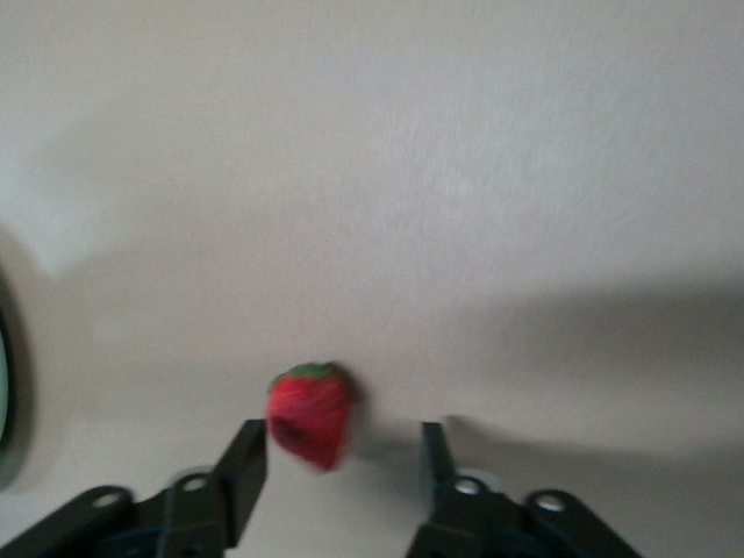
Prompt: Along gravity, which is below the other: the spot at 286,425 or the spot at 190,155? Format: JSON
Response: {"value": "spot at 190,155"}

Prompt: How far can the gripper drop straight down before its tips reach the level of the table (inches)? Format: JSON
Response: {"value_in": 0.7}

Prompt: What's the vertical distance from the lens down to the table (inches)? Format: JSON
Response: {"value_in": 6.1}

